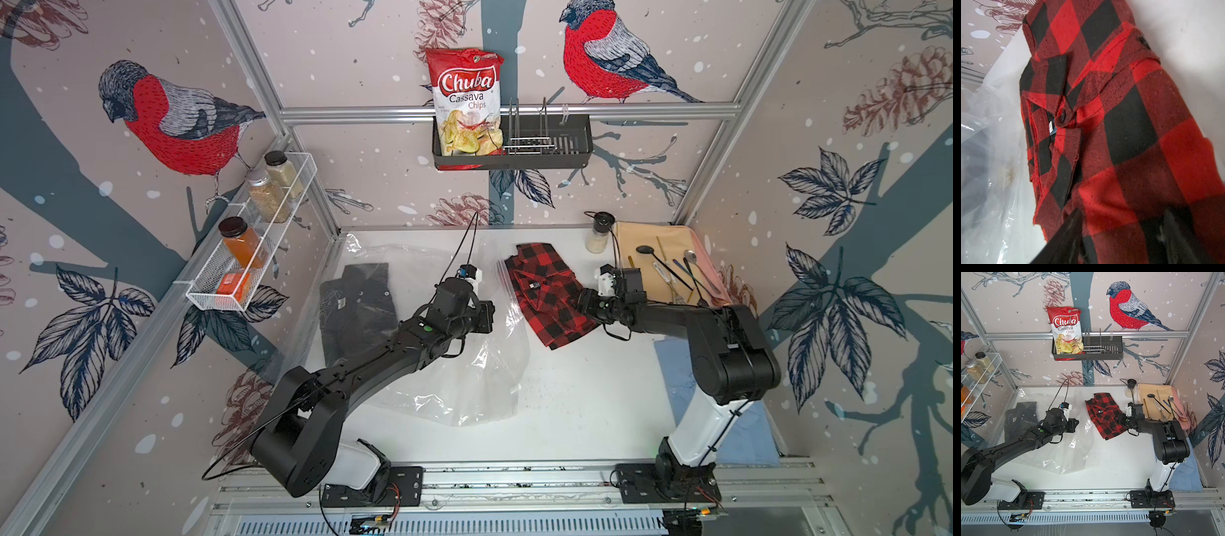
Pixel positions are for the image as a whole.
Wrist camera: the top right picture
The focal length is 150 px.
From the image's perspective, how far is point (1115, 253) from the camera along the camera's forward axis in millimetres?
92

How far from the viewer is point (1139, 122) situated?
0.10m

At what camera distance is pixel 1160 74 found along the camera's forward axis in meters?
0.09

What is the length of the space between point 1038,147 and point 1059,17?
147mm

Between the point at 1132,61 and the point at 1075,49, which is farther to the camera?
the point at 1075,49

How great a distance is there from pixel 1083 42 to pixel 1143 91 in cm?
8.9

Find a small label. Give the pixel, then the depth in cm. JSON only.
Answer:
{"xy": [1050, 127], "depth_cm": 19.1}

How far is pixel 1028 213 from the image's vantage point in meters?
0.24

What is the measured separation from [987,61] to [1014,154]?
505 millimetres

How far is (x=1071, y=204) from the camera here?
13.0 centimetres

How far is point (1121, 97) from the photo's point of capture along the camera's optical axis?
0.364 ft

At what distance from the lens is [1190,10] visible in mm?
88

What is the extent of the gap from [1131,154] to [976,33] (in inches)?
24.37

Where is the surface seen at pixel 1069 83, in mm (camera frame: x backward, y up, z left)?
(-166, 49, 23)

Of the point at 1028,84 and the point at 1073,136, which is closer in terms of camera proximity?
the point at 1073,136

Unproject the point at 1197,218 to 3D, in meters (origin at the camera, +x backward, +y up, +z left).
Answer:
(-0.071, -0.044, -0.056)

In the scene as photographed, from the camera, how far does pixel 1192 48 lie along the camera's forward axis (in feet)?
0.28

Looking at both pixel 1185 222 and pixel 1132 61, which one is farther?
pixel 1132 61
